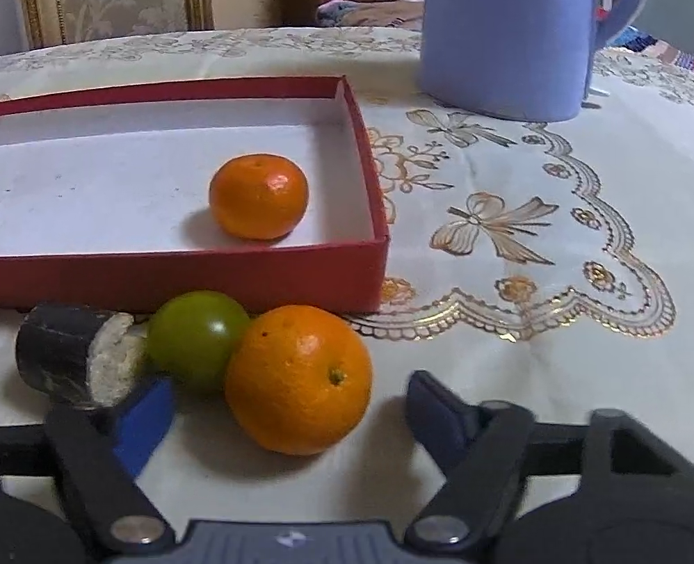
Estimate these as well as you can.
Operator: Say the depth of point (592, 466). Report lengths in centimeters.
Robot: 7.4
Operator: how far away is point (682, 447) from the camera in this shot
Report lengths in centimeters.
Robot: 14.8
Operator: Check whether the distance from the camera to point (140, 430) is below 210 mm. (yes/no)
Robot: Yes
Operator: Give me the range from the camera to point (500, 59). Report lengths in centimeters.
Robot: 35.6
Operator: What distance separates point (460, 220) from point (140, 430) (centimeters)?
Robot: 19.3
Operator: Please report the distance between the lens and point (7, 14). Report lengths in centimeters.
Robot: 77.5
